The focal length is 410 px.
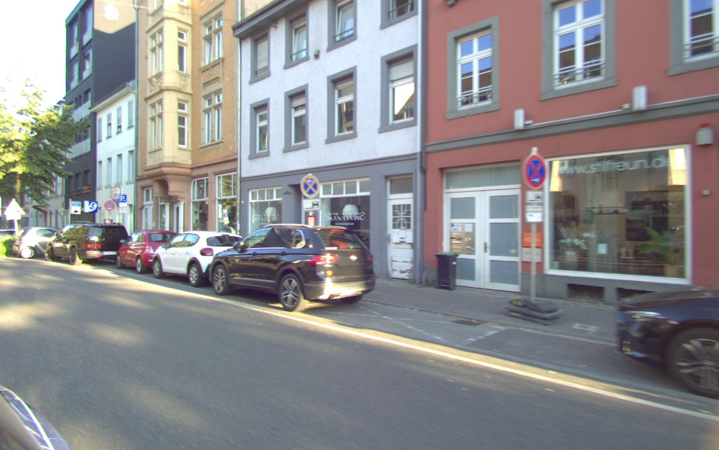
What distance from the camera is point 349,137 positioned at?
13.0m

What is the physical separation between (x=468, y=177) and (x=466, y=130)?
118 cm

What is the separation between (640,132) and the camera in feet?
25.6

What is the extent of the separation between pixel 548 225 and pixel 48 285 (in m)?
12.7

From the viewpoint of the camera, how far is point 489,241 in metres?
10.2

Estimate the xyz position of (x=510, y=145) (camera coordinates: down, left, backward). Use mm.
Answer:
(-1806, -3533, -9486)

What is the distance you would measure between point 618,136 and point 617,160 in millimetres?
859

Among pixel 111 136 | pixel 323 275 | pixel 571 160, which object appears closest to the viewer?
pixel 323 275

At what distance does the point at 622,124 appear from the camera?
26.3ft

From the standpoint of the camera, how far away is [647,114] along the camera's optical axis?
7651 mm

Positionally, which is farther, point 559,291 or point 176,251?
point 176,251

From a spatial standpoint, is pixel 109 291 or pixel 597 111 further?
pixel 109 291

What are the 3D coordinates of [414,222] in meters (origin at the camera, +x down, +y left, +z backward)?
(-0.06, -1.53, -11.28)

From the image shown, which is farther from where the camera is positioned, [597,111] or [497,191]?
[497,191]

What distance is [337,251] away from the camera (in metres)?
7.66

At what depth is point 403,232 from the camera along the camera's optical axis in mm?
11631

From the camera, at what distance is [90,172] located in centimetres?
3129

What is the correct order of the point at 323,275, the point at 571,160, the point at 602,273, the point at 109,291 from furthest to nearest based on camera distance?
the point at 109,291, the point at 571,160, the point at 602,273, the point at 323,275

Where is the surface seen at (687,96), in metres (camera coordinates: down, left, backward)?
(-2.24, -5.91, -7.31)

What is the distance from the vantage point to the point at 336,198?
13.5 meters

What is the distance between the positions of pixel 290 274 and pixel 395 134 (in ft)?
18.6

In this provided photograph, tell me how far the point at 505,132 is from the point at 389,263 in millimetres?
4593

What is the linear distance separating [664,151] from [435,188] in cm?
493
